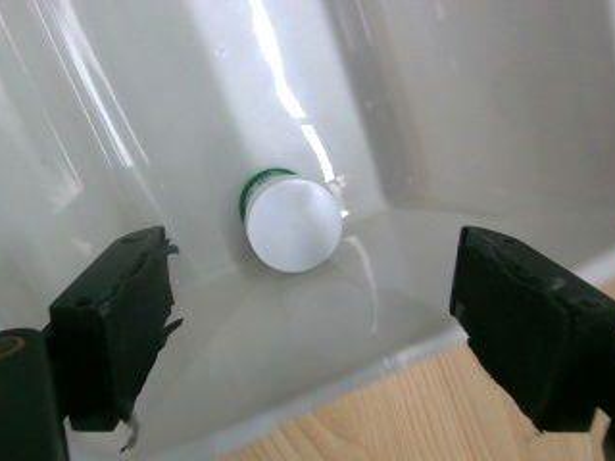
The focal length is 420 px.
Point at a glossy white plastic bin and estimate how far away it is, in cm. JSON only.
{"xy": [81, 120], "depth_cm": 20.4}
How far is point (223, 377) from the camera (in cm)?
13.5
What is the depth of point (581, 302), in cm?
6.5
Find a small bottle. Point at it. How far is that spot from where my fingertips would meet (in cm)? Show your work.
Where the fingertips would meet: at (311, 254), depth ≈ 11.2 cm
Small bottle: at (289, 206), depth ≈ 16.9 cm
Forward = object depth − fingertip depth = 16.9 − 11.2 = 5.7 cm
Right of the fingertips ≈ -0.4 cm
Down from the fingertips ≈ -1.6 cm
Distance = √(forward² + right² + down²) = √(5.7² + (-0.4)² + (-1.6)²) = 5.9 cm
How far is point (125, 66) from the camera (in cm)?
20.3
